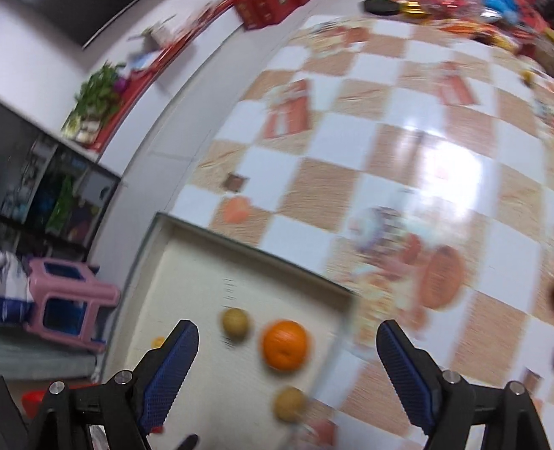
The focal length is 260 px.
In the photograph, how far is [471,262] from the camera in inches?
6.61

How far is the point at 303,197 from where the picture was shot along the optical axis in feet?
0.800

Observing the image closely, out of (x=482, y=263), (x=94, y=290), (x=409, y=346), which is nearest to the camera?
(x=409, y=346)

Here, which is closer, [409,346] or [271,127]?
[409,346]

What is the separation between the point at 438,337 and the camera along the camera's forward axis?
15.9 cm

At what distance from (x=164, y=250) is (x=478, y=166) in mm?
341

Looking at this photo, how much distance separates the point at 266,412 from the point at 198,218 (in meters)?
0.207

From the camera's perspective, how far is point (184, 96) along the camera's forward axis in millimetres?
1457

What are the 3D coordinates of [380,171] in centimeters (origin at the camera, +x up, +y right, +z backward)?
(5.2, 9.6, -22.6)

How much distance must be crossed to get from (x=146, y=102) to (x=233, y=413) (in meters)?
1.557

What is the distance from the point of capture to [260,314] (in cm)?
21.2

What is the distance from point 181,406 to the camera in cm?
20.2

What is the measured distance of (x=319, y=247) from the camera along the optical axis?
0.726 feet

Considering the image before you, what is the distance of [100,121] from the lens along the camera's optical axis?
1164 mm

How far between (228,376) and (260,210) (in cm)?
15.9

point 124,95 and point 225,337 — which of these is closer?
point 225,337

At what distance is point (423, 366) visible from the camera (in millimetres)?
69

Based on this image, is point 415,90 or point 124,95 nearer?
point 415,90

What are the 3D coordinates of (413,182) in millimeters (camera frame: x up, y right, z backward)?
(41, 122, -211)

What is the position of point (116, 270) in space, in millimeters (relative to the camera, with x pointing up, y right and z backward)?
(-210, -829, -1146)

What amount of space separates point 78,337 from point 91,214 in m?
0.679

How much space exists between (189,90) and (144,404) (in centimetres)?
178.0

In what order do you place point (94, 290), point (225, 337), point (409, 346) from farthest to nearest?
point (94, 290) > point (225, 337) > point (409, 346)
